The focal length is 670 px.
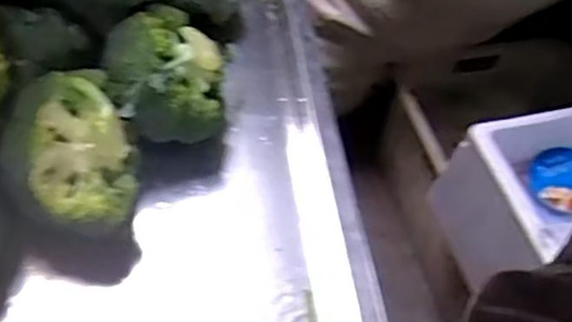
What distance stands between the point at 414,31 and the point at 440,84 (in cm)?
24.5

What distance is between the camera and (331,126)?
0.627 m

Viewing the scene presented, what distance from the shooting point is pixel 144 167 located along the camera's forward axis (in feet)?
1.977

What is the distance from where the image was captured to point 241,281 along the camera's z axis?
2.264 ft

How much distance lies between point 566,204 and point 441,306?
1.412 ft

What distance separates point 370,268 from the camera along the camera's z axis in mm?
558

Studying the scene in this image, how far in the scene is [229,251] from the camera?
0.693 metres

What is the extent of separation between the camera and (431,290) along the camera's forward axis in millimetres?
1467

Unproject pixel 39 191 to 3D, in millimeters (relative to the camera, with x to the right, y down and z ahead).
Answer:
(-187, 24, 497)

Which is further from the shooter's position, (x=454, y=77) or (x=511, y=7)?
(x=454, y=77)

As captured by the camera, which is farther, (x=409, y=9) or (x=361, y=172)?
(x=361, y=172)

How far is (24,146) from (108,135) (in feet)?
0.208

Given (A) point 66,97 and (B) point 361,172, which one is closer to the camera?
(A) point 66,97

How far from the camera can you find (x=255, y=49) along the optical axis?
2.342ft

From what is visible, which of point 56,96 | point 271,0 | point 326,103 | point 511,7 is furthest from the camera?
point 511,7

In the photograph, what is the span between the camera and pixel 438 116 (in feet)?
5.094

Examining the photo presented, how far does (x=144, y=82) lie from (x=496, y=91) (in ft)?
3.883

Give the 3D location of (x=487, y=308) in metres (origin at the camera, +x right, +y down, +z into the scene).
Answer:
(0.102, 0.075, 0.374)

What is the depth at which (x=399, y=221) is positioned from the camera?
1.561 meters

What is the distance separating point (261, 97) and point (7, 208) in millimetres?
289

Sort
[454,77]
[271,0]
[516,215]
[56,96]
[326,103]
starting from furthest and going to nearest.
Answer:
[454,77] > [516,215] > [271,0] > [326,103] > [56,96]

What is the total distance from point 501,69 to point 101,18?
109.9 centimetres

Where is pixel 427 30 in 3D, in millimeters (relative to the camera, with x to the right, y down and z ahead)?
(248, -233, 1236)
